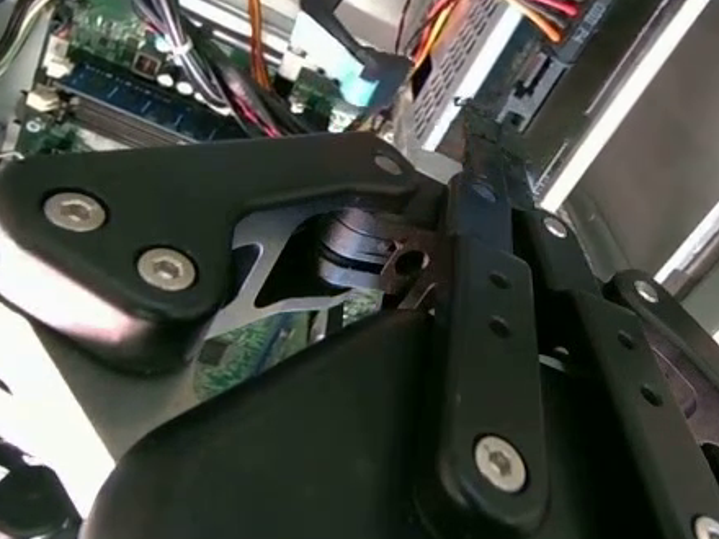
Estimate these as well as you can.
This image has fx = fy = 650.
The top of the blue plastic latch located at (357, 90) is 18.1 cm above the tabletop.
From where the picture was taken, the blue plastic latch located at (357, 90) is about 14.4 cm away.
